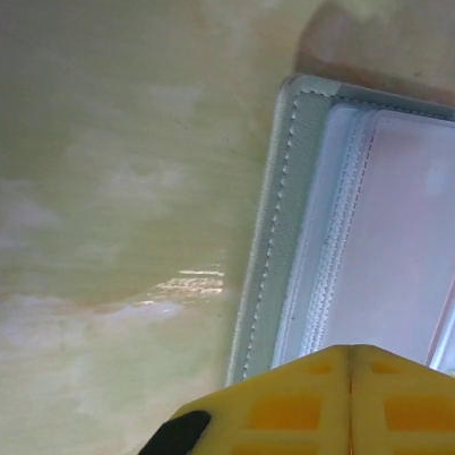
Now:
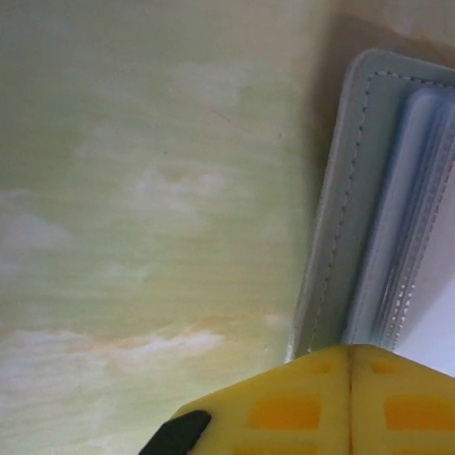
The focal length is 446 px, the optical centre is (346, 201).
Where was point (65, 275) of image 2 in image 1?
[54, 249]
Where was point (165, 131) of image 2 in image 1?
[136, 136]
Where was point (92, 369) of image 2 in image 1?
[73, 330]
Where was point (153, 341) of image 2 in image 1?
[124, 307]
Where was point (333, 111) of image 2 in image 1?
[271, 121]
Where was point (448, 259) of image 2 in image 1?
[370, 241]
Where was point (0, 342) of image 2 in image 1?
[0, 303]
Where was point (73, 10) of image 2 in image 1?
[66, 45]
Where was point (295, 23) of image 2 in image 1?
[238, 53]
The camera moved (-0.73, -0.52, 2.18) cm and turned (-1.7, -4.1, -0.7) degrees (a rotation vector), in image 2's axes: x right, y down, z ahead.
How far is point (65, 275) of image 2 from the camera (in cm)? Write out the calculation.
Match in image 1: (54, 249)
Lens distortion: small
Without the rotation = (54, 249) rotated by (1.7, 4.1, 0.7) degrees = (98, 231)
Shift in y = 231 - 275 = -44 px
Pixels from centre = 231 - 201 = 30 px
Depth = (focal length * move down - pixels from centre * move ahead) / shift = (446 * (-0.52) - 30 * 2.18) / (-44) = (-231.92 - 65.4) / (-44) = -297.32 / (-44) = 6.8 cm
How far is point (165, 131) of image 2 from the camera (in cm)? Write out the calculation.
Match in image 1: (136, 136)
Lens distortion: small
Without the rotation = (136, 136) rotated by (1.7, 4.1, 0.7) degrees = (174, 122)
Shift in x = 174 - 165 = 9 px, too small to triangulate
Estimated depth ≈ 6.7 cm
